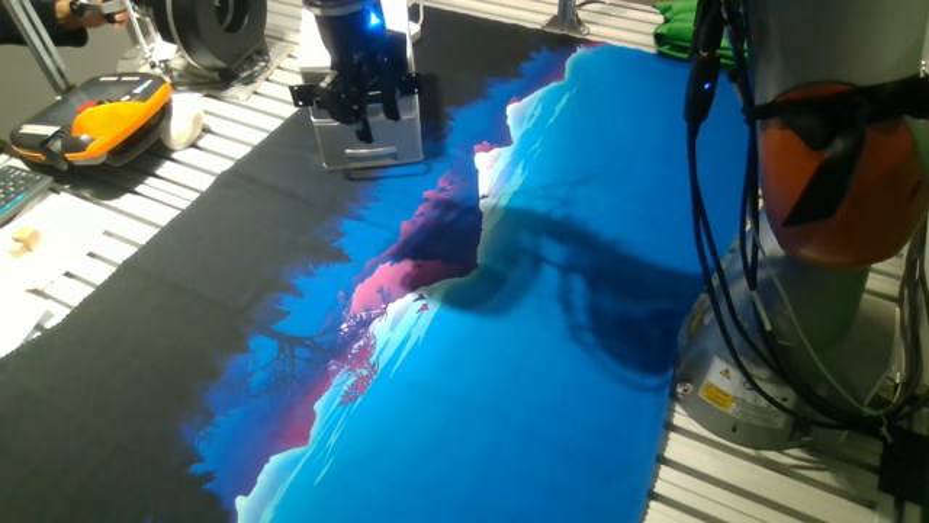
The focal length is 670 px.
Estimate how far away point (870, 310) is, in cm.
64.1
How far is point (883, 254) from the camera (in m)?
0.486
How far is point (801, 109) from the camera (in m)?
0.478
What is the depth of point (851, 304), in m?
0.638
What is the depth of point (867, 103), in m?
0.453
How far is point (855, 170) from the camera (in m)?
0.467
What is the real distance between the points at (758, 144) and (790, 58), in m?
0.072
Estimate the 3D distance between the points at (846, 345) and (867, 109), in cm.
28.3
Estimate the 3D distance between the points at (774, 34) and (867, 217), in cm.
14.7
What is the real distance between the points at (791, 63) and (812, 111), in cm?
3.7
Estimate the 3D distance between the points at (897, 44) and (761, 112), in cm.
9.7
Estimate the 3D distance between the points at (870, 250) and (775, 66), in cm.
15.1
